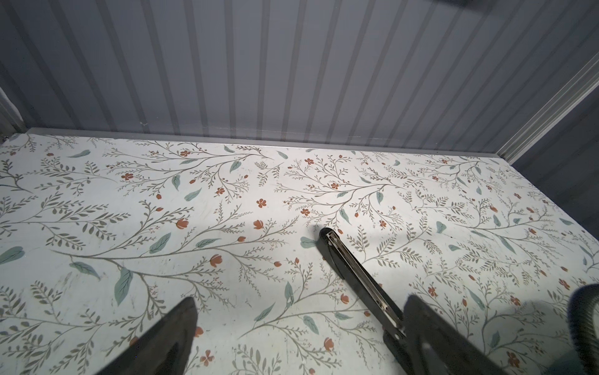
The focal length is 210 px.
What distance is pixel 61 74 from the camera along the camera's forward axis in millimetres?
344

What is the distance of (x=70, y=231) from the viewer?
0.867 feet

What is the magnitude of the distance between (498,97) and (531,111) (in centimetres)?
15.2

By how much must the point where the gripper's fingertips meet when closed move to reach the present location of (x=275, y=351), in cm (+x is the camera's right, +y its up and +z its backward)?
(-2.6, -11.3, -13.1)

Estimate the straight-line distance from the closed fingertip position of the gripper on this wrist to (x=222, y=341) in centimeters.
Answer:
18.2

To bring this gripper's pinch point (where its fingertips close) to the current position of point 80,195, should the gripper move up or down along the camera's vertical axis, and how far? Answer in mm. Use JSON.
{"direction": "up", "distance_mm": 40}

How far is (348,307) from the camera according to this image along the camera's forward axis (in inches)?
10.53

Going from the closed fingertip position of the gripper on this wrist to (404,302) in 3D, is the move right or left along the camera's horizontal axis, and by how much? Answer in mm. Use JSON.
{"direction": "right", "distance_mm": 143}

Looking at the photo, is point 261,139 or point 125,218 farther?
point 261,139

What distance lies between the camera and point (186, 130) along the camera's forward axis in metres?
0.447

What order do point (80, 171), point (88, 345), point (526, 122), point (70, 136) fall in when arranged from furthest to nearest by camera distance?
point (526, 122) → point (70, 136) → point (80, 171) → point (88, 345)

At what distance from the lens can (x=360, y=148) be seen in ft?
1.746

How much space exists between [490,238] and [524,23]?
1.298ft

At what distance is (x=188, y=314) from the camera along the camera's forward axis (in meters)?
0.087

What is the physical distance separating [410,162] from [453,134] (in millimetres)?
195

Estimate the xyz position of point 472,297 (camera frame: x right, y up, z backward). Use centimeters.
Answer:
(25.6, -15.1, -31.0)

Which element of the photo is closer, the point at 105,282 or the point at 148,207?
the point at 105,282

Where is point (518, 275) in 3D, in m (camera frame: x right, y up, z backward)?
(0.367, -0.138, -0.352)

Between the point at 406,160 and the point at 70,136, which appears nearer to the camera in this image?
the point at 70,136

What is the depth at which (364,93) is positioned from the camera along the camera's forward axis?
45.6cm

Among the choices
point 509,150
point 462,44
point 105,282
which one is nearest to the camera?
point 105,282

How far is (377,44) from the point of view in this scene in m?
0.393

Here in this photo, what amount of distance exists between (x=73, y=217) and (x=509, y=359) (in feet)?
1.919

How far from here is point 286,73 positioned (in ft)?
1.319

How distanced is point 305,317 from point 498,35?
602 millimetres

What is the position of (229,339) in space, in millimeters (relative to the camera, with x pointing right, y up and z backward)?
(-75, -152, -224)

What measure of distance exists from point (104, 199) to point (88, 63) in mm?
217
